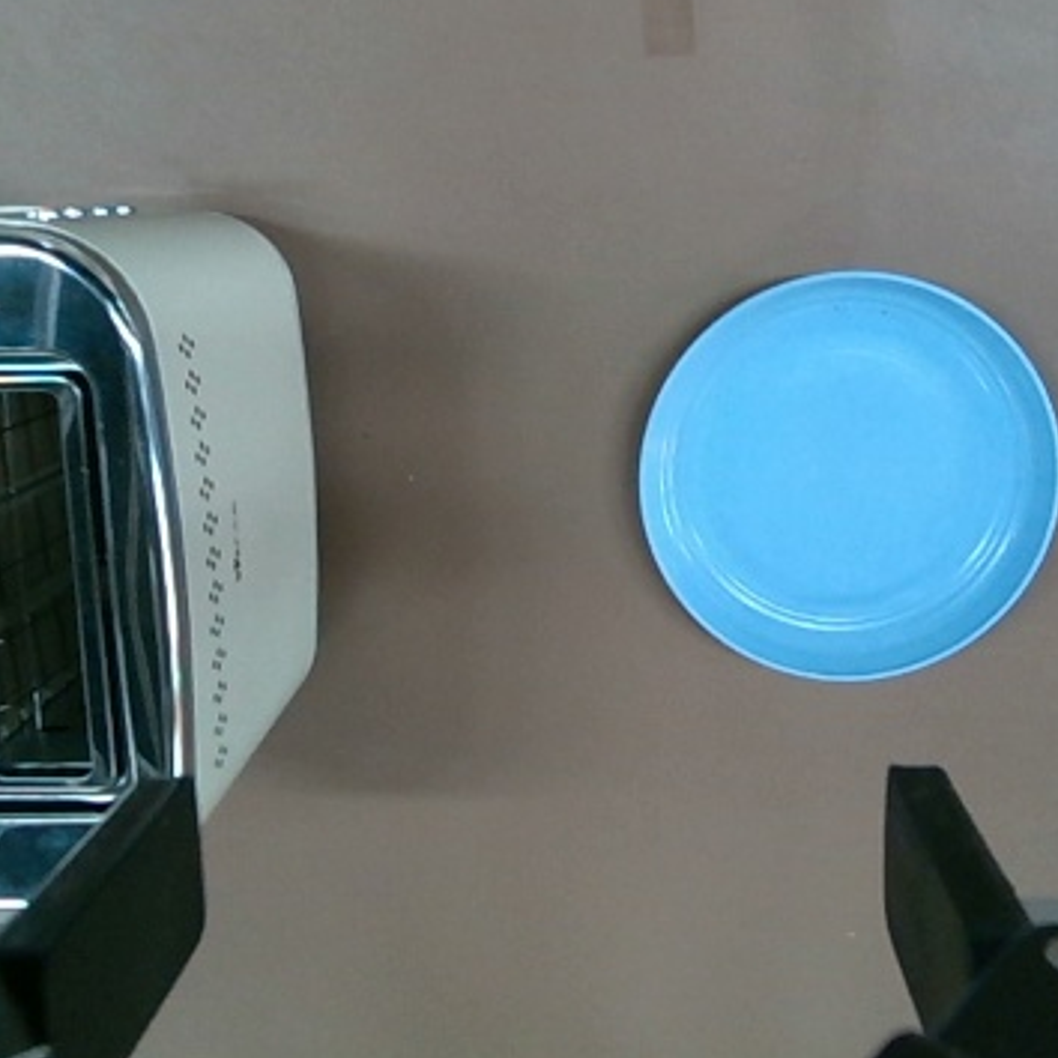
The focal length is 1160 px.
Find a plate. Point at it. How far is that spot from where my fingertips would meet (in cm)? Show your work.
Where the fingertips would meet: at (552, 797), depth ~ 16.4 cm
Plate: at (850, 443), depth ~ 55.7 cm
Ahead = object depth - fingertip depth = 55.7 - 16.4 = 39.3 cm
Right of the fingertips ~ 11.8 cm
Down from the fingertips ~ -2.2 cm
Straight-line distance = sqrt(ahead**2 + right**2 + down**2) = sqrt(39.3**2 + 11.8**2 + (-2.2)**2) = 41.1 cm
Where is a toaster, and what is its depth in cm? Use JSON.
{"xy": [88, 369], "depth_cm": 37.9}
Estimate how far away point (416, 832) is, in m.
0.60
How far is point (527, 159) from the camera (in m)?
0.55
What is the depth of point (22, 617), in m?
0.42
